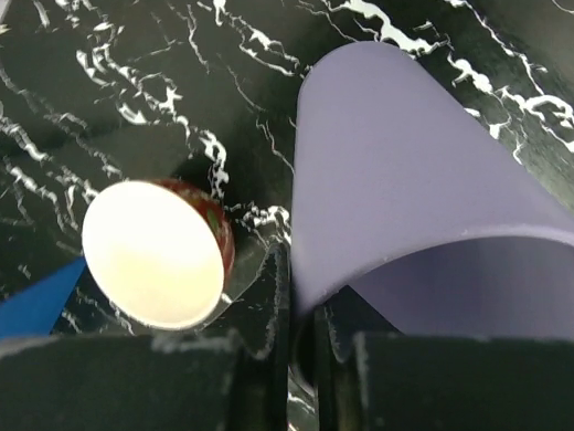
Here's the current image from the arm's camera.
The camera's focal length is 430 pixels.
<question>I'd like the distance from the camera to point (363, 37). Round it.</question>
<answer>28 centimeters.</answer>
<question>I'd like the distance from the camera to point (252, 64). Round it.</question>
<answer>31 centimeters.</answer>
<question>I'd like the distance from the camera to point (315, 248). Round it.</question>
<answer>12 centimeters.</answer>
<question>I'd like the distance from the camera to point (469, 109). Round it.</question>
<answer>28 centimeters.</answer>
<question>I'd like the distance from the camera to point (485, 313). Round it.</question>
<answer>15 centimeters.</answer>
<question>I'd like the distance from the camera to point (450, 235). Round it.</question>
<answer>9 centimeters.</answer>
